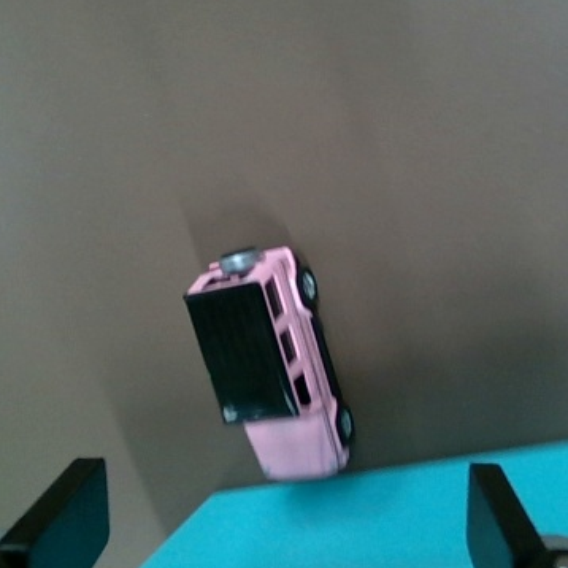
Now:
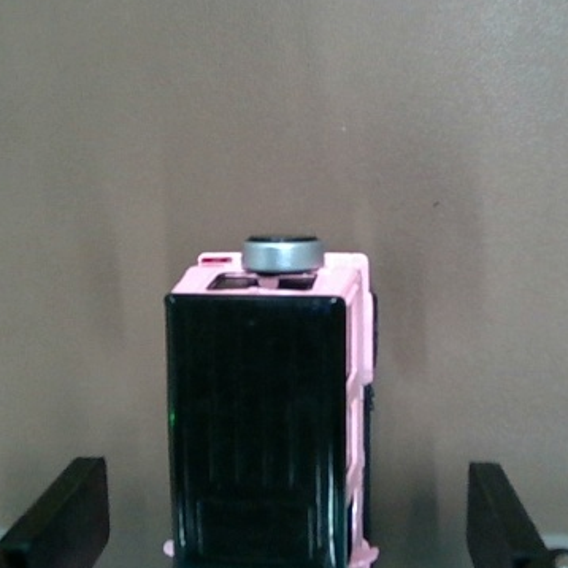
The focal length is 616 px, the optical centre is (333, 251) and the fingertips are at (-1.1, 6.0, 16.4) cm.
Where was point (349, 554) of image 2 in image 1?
[306, 403]
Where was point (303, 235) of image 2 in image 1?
[249, 246]
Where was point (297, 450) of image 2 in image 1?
[257, 355]
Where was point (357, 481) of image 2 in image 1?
[305, 365]
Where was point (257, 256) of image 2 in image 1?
[226, 265]
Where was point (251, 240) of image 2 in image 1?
[222, 257]
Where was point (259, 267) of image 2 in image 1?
[228, 270]
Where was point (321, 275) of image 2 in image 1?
[255, 268]
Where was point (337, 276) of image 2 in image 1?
[263, 267]
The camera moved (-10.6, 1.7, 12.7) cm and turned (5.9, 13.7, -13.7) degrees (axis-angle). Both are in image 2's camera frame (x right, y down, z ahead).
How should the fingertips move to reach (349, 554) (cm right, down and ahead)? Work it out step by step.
Match in image 1: (306, 403)
Lens distortion: small
With the camera's turn undone = (306, 403) rotated by (-5.9, -13.7, 13.7) degrees = (105, 451)
Parallax in x = 105 - 349 = -244 px
Pixels from centre = 105 - 333 = -228 px
Depth = (focal length * move right - pixels from centre * move ahead) / parallax = (616 * (-10.6) - (-228) * 12.7) / (-244) = (-6529.6 - (-2895.6)) / (-244) = -3634 / (-244) = 14.9 cm
Right of the camera = (x - centre x) * depth / focal length = (349 - 333) * 14.9 / 616 = 0.4 cm
Down from the camera = (y - centre y) * depth / focal length = (554 - 251) * 14.9 / 616 = 7.3 cm
Offset = (right, down, depth) - fingertips = (0.4, 7.3, 14.9) - (-1.1, 6.0, 16.4) = (1.5, 1.3, -1.5) cm
Between the fingers? maybe
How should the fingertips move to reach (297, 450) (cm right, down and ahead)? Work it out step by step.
Match in image 1: (257, 355)
Lens distortion: small
With the camera's turn undone = (257, 355) rotated by (-5.9, -13.7, 13.7) degrees = (64, 389)
Parallax in x = 64 - 297 = -233 px
Pixels from centre = 64 - 333 = -269 px
Depth = (focal length * move right - pixels from centre * move ahead) / parallax = (616 * (-10.6) - (-269) * 12.7) / (-233) = (-6529.6 - (-3416.3)) / (-233) = -3113.3 / (-233) = 13.4 cm
Right of the camera = (x - centre x) * depth / focal length = (297 - 333) * 13.4 / 616 = -0.8 cm
Down from the camera = (y - centre y) * depth / focal length = (450 - 251) * 13.4 / 616 = 4.3 cm
Offset = (right, down, depth) - fingertips = (-0.8, 4.3, 13.4) - (-1.1, 6.0, 16.4) = (0.3, -1.7, -3.0) cm
Between the fingers? no
